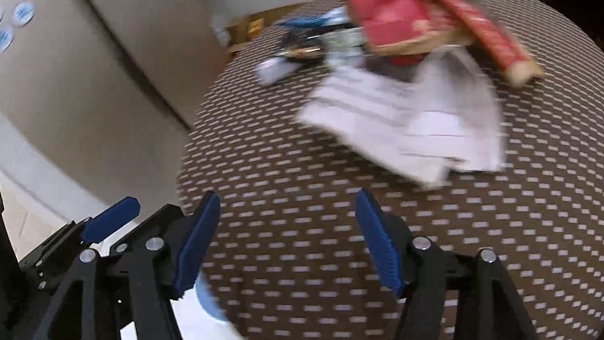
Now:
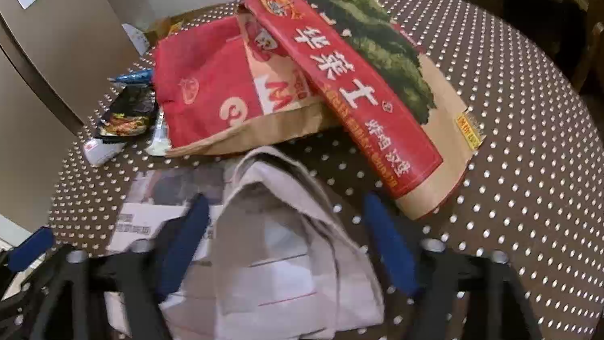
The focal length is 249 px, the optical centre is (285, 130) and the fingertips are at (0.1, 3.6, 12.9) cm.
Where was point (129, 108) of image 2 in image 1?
[302, 41]
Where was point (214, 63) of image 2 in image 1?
[396, 1]
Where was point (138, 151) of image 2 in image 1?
[311, 72]
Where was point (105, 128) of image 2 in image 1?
[283, 51]
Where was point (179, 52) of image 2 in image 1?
out of view
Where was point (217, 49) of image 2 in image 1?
out of view
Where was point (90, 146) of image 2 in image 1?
[268, 64]
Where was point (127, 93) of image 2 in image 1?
[293, 35]
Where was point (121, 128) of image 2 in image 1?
[300, 51]
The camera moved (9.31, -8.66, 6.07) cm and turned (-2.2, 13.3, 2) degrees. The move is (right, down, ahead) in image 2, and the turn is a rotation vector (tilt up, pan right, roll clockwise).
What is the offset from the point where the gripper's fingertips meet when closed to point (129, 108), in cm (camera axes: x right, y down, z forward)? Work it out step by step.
Match in image 1: (302, 41)
Lens distortion: too large to triangulate
Estimated depth ≈ 18.8 cm
Right of the camera ≈ -13.9 cm
Down from the camera ≈ -2.0 cm
From the fingertips = (right, down, depth) - fingertips = (-13.9, -2.0, 18.8) - (0.1, 3.6, 12.9) = (-14.0, -5.6, 5.9) cm
Would the fingertips close on that exact spot? no
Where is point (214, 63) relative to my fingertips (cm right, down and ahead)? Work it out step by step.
Match in image 1: (396, 1)
Lens distortion: too large to triangulate
Estimated depth ≈ 14.0 cm
Right of the camera ≈ -4.3 cm
Down from the camera ≈ -4.0 cm
From the fingertips = (right, down, depth) - fingertips = (-4.3, -4.0, 14.0) - (0.1, 3.6, 12.9) = (-4.4, -7.6, 1.1) cm
Would the fingertips close on that exact spot? no
